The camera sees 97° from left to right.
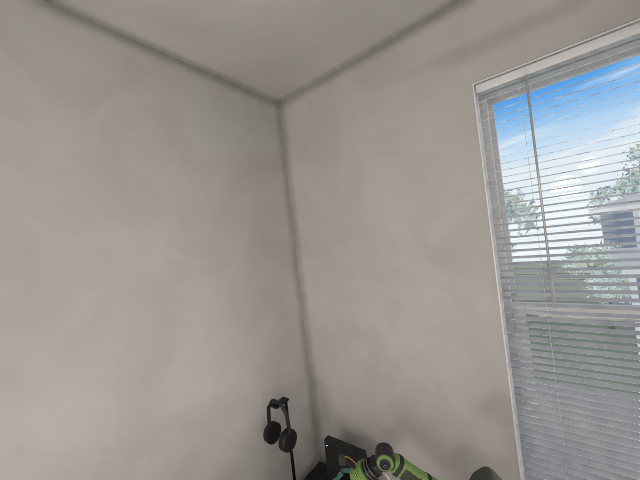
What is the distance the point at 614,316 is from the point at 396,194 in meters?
0.768

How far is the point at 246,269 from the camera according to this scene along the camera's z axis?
4.235 feet

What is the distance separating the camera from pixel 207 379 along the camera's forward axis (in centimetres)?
109.8

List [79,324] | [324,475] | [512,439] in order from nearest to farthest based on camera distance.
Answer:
[79,324] < [512,439] < [324,475]

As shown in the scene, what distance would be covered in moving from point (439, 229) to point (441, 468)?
961mm

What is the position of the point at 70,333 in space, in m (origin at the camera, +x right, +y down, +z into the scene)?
(-0.704, 0.264, 0.800)

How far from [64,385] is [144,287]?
0.318 metres

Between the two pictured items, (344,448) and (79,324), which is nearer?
(79,324)

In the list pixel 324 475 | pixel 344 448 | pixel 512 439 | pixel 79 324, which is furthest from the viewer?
pixel 324 475

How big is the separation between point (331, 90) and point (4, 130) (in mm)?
1152

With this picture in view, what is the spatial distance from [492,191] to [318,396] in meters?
1.293

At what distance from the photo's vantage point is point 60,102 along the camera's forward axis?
32.78 inches

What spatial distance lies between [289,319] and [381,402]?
575 mm

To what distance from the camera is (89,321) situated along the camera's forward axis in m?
0.836

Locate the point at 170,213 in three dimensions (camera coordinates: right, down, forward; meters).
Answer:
(-0.553, -0.098, 1.050)

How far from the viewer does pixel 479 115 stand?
1.025m

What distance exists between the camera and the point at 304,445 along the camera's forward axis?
1.467 meters

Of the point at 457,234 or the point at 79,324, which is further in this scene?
the point at 457,234

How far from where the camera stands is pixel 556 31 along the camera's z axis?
0.850m

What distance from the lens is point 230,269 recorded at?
1.225 meters

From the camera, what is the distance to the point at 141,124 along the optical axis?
1001 millimetres

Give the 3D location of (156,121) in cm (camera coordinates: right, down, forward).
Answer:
(-60.1, -43.5, 104.2)

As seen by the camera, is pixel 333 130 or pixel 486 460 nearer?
pixel 486 460
